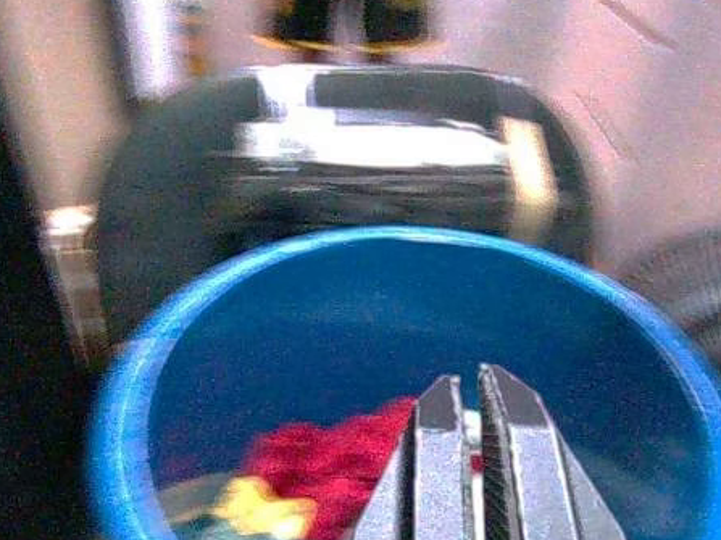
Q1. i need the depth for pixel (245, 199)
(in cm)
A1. Approximately 46.5 cm.

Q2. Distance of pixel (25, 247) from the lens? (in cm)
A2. Approximately 42.1 cm.

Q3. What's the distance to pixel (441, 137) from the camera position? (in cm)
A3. Approximately 53.3 cm.

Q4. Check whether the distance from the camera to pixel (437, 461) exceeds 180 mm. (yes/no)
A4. No.

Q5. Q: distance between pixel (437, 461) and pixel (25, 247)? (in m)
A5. Approximately 0.404 m.

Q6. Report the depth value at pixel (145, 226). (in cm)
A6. Approximately 51.0 cm.

